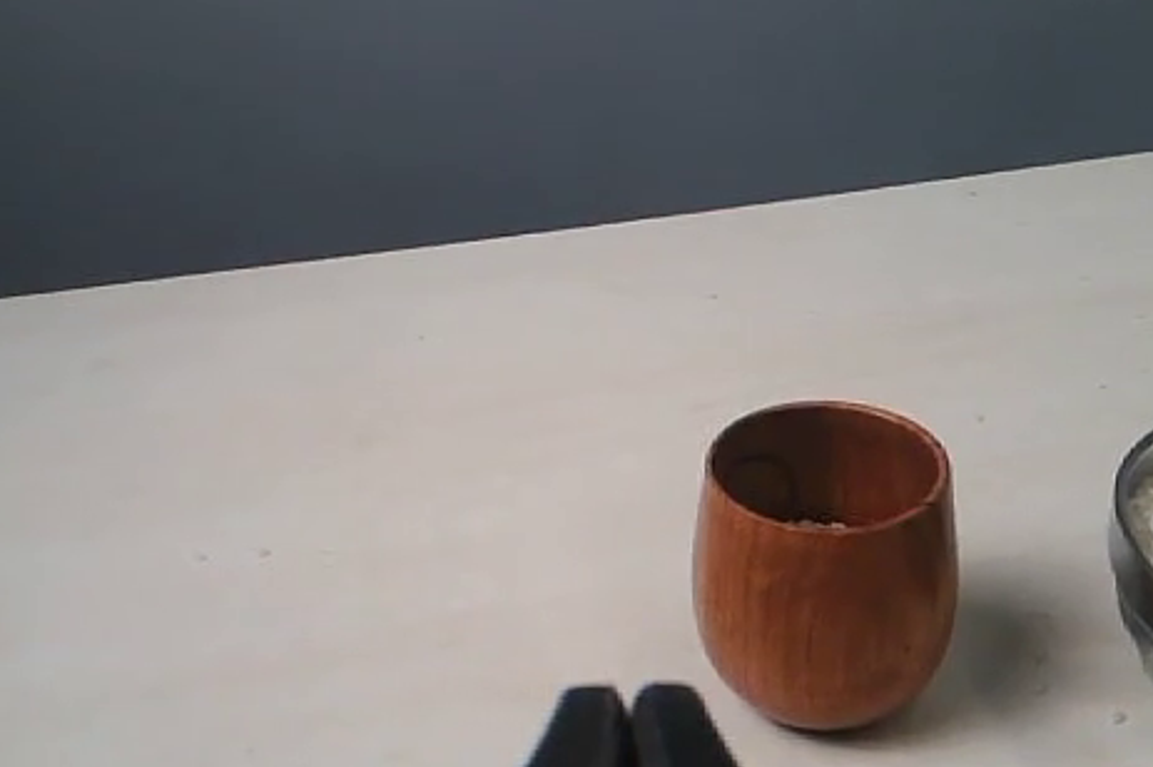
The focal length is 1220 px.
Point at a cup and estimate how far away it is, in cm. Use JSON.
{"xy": [847, 581], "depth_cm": 31.6}
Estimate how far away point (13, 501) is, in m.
0.498
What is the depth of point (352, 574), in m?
0.443
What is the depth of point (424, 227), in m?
0.960
